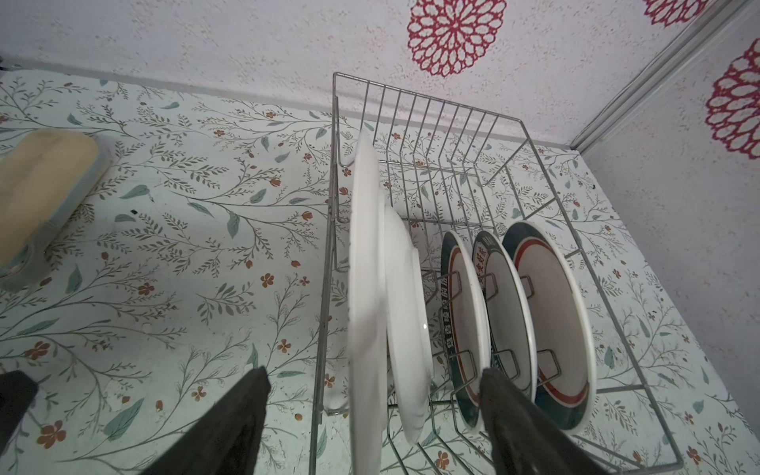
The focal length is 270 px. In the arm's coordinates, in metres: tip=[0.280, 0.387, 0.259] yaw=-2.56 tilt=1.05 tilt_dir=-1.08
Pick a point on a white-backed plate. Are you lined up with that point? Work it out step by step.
White-backed plate: at (403, 308)
Where the gripper would land, going straight down: (365, 389)
Error right in the image ≈ 0.029 m
Error up in the image ≈ 0.048 m
Image right, in the arm's axes = (cos(yaw), sin(yaw)) = (cos(-2.56), sin(-2.56)) = (-0.836, -0.549)
Image up, in the arm's axes = (-sin(yaw), cos(yaw)) = (0.549, -0.836)
Move = error right × image right + error up × image up = 0.029 × (-0.836, -0.549) + 0.048 × (0.549, -0.836) = (0.002, -0.056) m
New position = tip + move = (0.280, 0.387) + (0.002, -0.056) = (0.282, 0.331) m
Length of the move = √(0.002² + (-0.056)²) = 0.056 m
Lined up (within 0.02 m)? 0.056 ≥ 0.02, so no
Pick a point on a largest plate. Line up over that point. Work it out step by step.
Largest plate: at (364, 288)
Where the gripper would land, going straight down: (365, 389)
Error right in the image ≈ -0.002 m
Error up in the image ≈ 0.040 m
Image right, in the arm's axes = (cos(yaw), sin(yaw)) = (cos(-2.56), sin(-2.56)) = (-0.836, -0.549)
Image up, in the arm's axes = (-sin(yaw), cos(yaw)) = (0.549, -0.836)
Move = error right × image right + error up × image up = -0.002 × (-0.836, -0.549) + 0.040 × (0.549, -0.836) = (0.024, -0.032) m
New position = tip + move = (0.280, 0.387) + (0.024, -0.032) = (0.304, 0.355) m
Length of the move = √(0.024² + (-0.032)²) = 0.040 m
Lined up before moving (within 0.02 m)? 0.040 ≥ 0.02, so no
